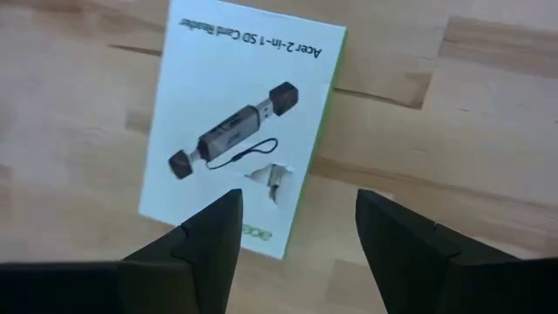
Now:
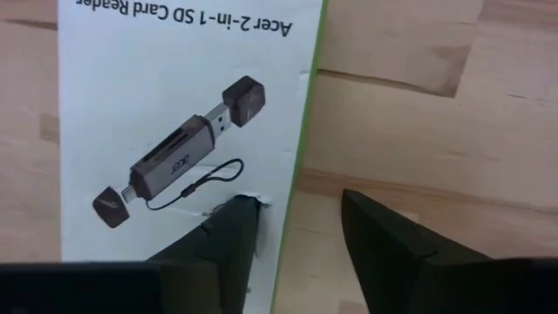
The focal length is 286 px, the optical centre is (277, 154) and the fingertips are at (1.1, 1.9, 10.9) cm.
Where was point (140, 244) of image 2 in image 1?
[198, 194]
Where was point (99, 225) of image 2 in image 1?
[171, 178]
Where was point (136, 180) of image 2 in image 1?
[202, 146]
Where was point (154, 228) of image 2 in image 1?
[209, 183]
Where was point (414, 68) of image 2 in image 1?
[393, 87]
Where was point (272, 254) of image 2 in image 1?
[290, 207]
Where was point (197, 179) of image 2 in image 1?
[244, 149]
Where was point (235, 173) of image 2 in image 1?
[271, 148]
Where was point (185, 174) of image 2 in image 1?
[236, 145]
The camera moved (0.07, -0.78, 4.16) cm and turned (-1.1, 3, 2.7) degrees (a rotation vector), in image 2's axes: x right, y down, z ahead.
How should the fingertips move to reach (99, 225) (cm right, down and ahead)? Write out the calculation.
In image 1: (171, 178)
Lens distortion: small
Corrected for the turn = (171, 178) rotated by (1.1, -3, -2.7) degrees = (155, 178)
Disparity in x = 155 - 99 = 56 px
Pixels from centre = 155 - 277 = -122 px
Depth = (focal length * move right - pixels from centre * move ahead) / disparity = (286 * 0.07 - (-122) * 4.16) / 56 = (20.02 - (-507.52)) / 56 = 527.54 / 56 = 9.4 cm
Right of the camera = (x - centre x) * depth / focal length = (99 - 277) * 9.4 / 286 = -5.9 cm
Down from the camera = (y - centre y) * depth / focal length = (225 - 154) * 9.4 / 286 = 2.3 cm
From the fingertips = (right, down, depth) - fingertips = (-5.9, 2.3, 9.4) - (1.1, 1.9, 10.9) = (-7.0, 0.4, -1.5) cm
Between the fingers? no
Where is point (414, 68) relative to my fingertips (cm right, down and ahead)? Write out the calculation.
In image 1: (393, 87)
Lens distortion: small
Corrected for the turn = (393, 87) rotated by (1.1, -3, -2.7) degrees = (373, 78)
Disparity in x = 373 - 414 = -41 px
Pixels from centre = 373 - 277 = 96 px
Depth = (focal length * move right - pixels from centre * move ahead) / disparity = (286 * 0.07 - 96 * 4.16) / (-41) = (20.02 - 399.36) / (-41) = -379.34 / (-41) = 9.3 cm
Right of the camera = (x - centre x) * depth / focal length = (414 - 277) * 9.3 / 286 = 4.5 cm
Down from the camera = (y - centre y) * depth / focal length = (68 - 154) * 9.3 / 286 = -2.8 cm
From the fingertips = (right, down, depth) - fingertips = (4.5, -2.8, 9.3) - (1.1, 1.9, 10.9) = (3.4, -4.7, -1.6) cm
Between the fingers? no
